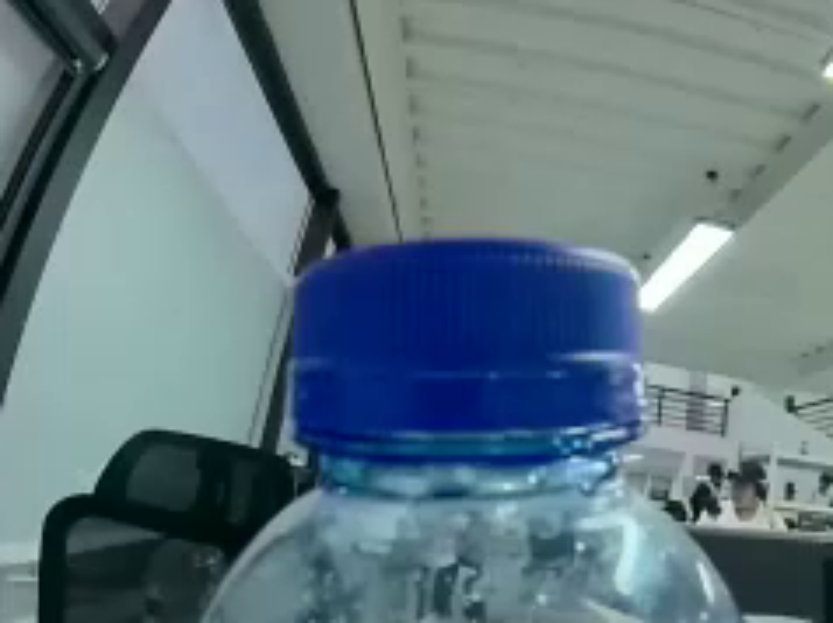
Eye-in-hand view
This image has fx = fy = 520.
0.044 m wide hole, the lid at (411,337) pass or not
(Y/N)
Y

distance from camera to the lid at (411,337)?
77 mm

